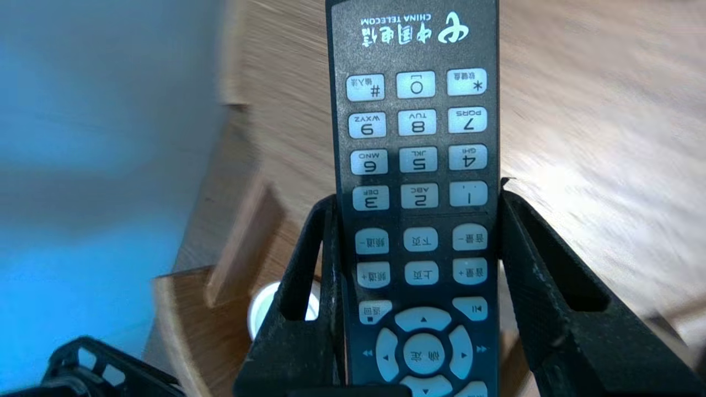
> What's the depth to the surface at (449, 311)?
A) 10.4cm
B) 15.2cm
A
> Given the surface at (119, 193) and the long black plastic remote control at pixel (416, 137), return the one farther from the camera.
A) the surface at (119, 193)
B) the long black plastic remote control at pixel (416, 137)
A
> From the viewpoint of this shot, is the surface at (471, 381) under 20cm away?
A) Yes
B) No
A
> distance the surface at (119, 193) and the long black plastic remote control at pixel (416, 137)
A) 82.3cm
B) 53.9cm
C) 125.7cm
A
